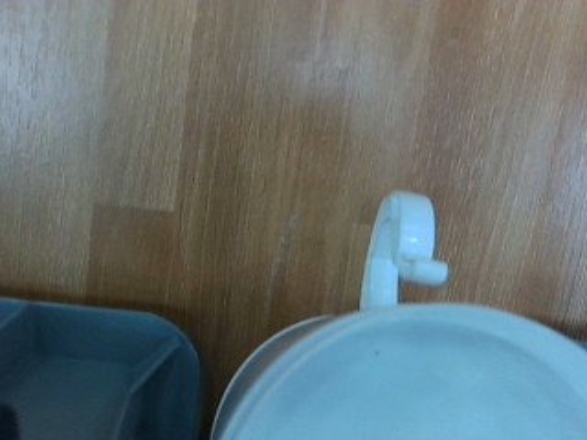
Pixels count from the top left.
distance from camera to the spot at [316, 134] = 7.8 in
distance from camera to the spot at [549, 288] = 8.5 in
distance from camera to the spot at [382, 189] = 8.0 in
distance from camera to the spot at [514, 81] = 7.9 in
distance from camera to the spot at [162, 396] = 7.5 in
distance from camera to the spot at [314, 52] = 7.6 in
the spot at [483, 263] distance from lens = 8.4 in
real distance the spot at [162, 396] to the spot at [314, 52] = 5.0 in
